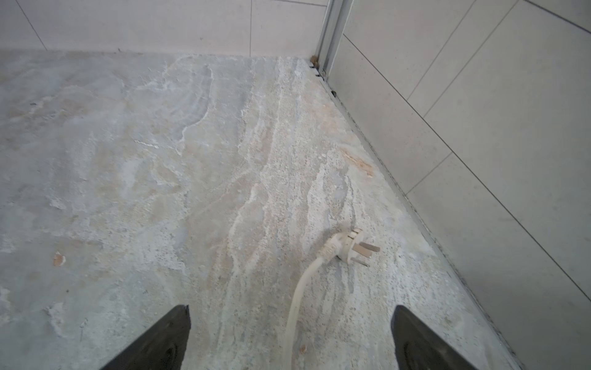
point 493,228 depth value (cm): 23.5
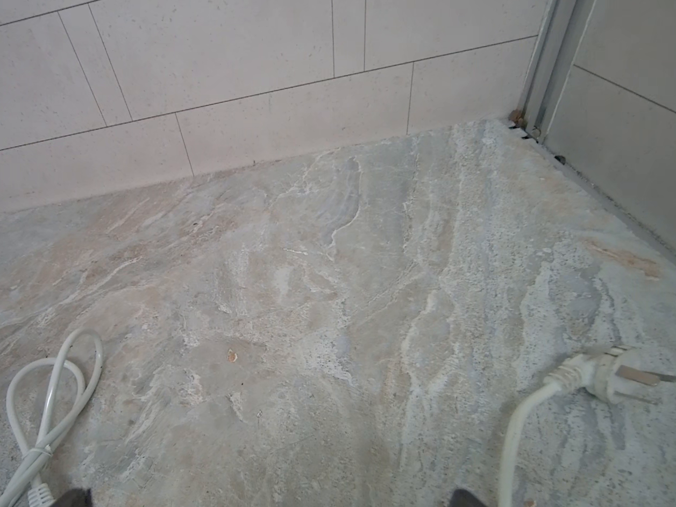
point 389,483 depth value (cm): 20.7
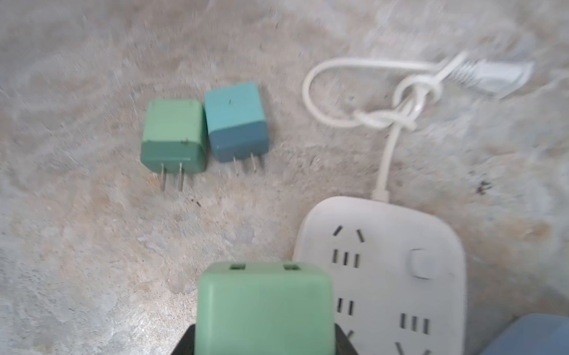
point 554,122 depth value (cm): 23.2
